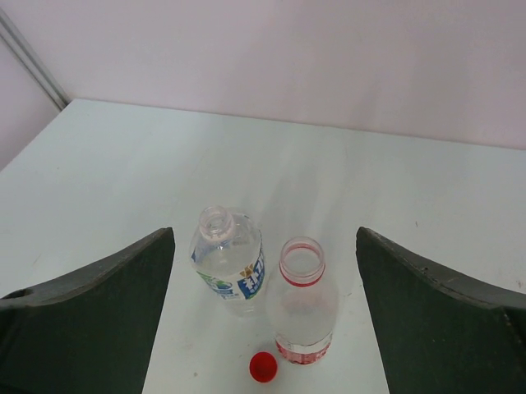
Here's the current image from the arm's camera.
**Question:** How far left or right should I steer the arm to line up with the bottle at x=227, y=258 (centimetres)?
**Answer:** left: 3.5 cm

**Question:** What distance separates the red cap from the camera (centimetres)?
**Answer:** approx. 36.8 cm

**Question:** What distance along the pointing axis separates the jaws from the bottle at x=227, y=258 (centimetres)?
**Answer:** approx. 6.2 cm

